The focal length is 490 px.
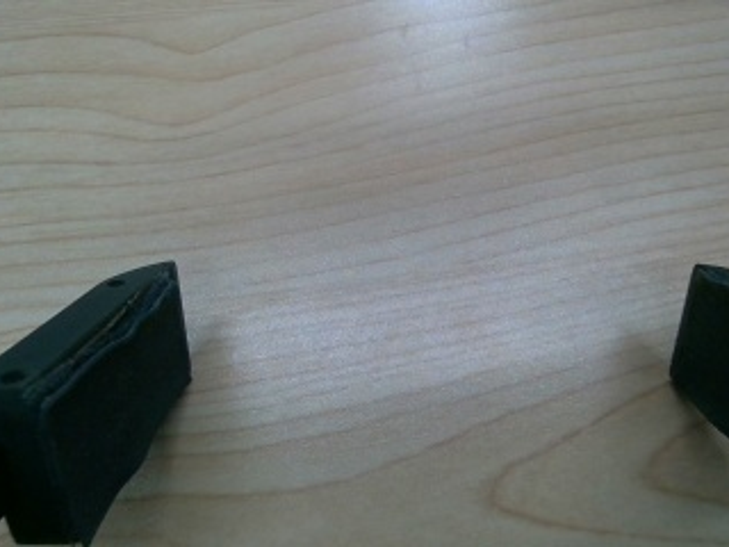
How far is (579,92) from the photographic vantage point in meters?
0.130

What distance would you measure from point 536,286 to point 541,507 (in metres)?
0.044

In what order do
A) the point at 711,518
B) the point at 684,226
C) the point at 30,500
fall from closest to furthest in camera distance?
the point at 30,500
the point at 711,518
the point at 684,226

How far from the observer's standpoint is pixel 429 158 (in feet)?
0.400

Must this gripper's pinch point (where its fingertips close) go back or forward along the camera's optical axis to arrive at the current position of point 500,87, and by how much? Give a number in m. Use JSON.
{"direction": "forward", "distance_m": 0.019}

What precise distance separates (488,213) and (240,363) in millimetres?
65

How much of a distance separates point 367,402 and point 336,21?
109mm

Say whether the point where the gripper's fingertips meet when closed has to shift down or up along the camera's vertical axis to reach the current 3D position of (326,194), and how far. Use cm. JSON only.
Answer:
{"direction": "up", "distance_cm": 2.5}

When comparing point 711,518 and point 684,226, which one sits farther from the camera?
point 684,226

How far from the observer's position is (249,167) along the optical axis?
122mm

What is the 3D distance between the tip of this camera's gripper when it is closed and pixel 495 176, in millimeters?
36

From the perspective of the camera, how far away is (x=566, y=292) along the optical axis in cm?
10.6

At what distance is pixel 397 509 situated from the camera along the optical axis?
0.291 feet

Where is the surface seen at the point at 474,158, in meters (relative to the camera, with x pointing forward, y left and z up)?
(0.122, -0.028, 0.029)

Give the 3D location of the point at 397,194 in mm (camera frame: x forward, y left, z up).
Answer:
(118, -8, 19)

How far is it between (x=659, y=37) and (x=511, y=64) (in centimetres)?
4.6

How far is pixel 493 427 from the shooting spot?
94mm

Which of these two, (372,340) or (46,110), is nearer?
(372,340)

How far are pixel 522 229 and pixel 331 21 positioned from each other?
8.3cm

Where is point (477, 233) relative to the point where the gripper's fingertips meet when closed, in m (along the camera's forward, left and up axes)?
(0.001, -0.013, 0.016)

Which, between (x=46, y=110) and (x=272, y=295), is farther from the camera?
(x=46, y=110)

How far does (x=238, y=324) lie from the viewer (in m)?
0.105

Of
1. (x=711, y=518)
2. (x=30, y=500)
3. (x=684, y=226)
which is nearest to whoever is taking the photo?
(x=30, y=500)

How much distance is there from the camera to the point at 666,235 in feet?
0.366

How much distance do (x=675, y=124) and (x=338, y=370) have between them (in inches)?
4.21

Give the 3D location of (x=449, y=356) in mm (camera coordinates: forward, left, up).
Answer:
(101, -18, -17)

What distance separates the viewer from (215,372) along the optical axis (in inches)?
3.96
